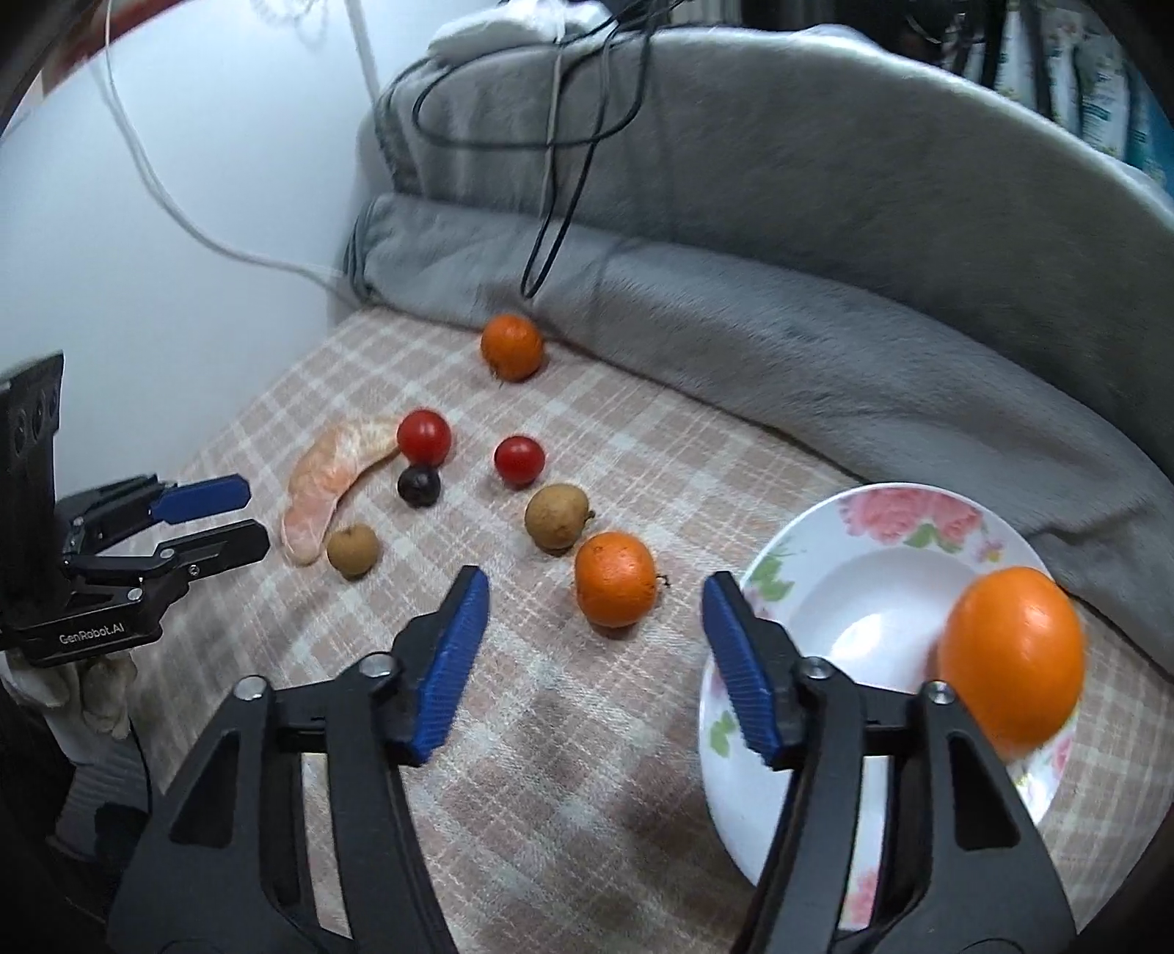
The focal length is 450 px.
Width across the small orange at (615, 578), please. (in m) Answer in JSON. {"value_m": 0.030}
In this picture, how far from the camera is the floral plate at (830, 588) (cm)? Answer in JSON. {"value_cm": 15.7}
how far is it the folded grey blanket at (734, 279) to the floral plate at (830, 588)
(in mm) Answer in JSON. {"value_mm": 155}
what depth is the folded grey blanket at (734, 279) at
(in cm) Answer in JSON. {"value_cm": 21.1}
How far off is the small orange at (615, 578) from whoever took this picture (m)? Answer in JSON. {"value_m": 0.157}
